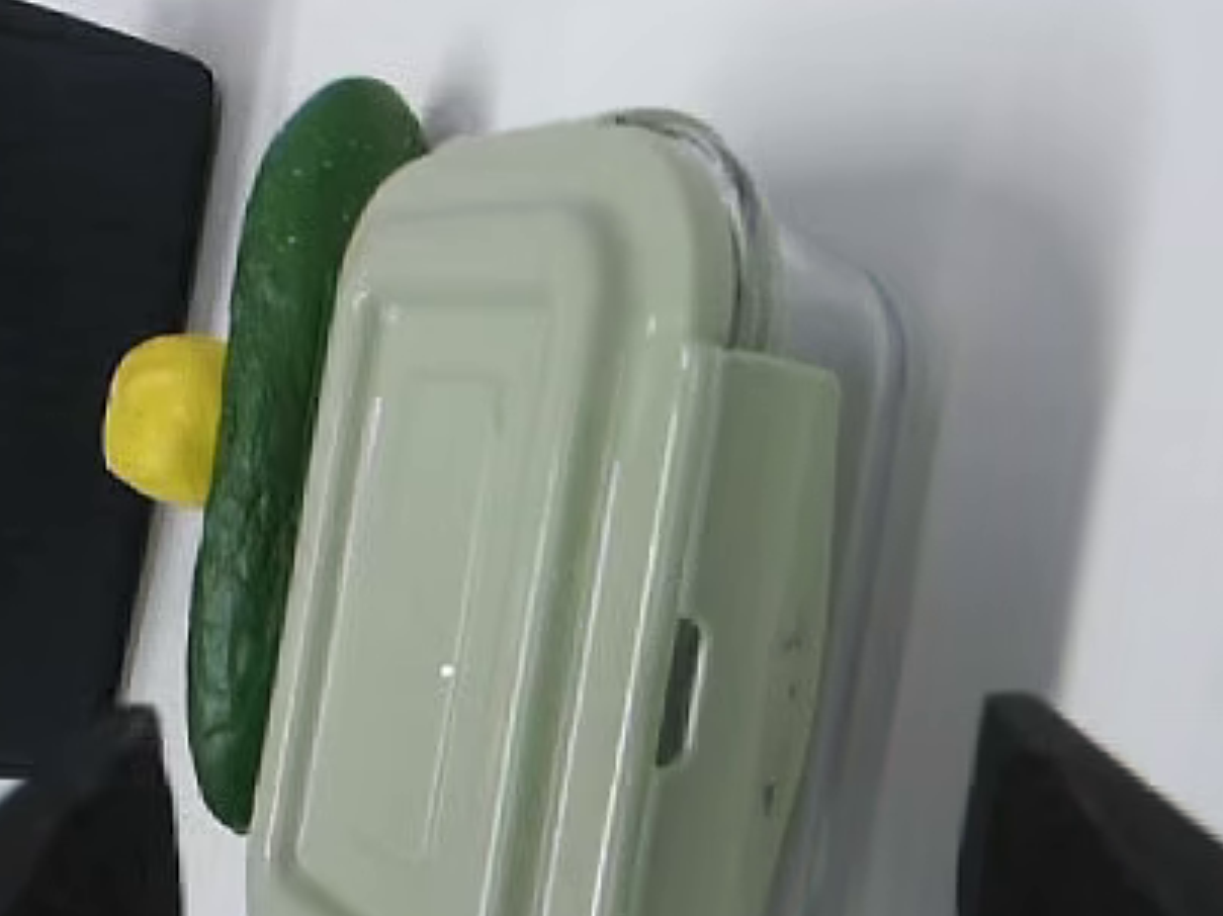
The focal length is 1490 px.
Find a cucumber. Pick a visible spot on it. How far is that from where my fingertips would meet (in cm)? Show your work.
Where the fingertips would meet: pixel (559, 799), depth ≈ 12.1 cm
Cucumber: pixel (329, 162), depth ≈ 33.1 cm
Ahead = object depth - fingertip depth = 33.1 - 12.1 = 21.0 cm
Right of the fingertips ≈ -5.3 cm
Down from the fingertips ≈ -9.8 cm
Distance = sqrt(ahead^2 + right^2 + down^2) = sqrt(21.0^2 + (-5.3)^2 + (-9.8)^2) = 23.8 cm
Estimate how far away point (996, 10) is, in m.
0.212
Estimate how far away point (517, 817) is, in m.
0.193
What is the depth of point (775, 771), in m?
0.197
